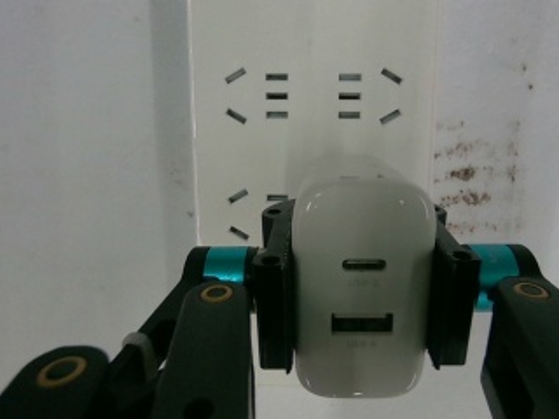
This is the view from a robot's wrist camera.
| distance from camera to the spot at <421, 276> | 8.1 centimeters. |
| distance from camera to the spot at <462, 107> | 15.2 centimeters. |
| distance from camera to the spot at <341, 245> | 8.0 centimeters. |
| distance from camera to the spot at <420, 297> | 8.2 centimeters. |
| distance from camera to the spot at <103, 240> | 17.6 centimeters. |
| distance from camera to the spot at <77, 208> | 17.5 centimeters. |
